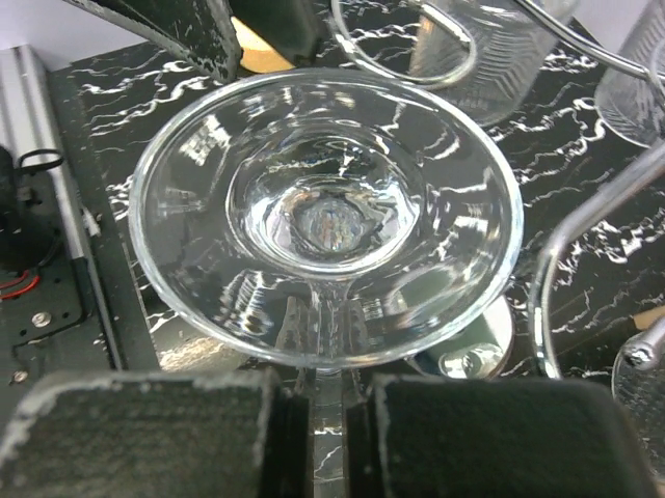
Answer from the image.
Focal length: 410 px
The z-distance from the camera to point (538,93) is 55.0 cm.
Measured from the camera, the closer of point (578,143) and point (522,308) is point (522,308).
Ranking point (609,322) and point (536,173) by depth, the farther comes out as point (536,173).
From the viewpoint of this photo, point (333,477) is 36.3 cm away.
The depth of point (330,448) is 37.2 cm.
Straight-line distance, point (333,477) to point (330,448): 2.4 cm.
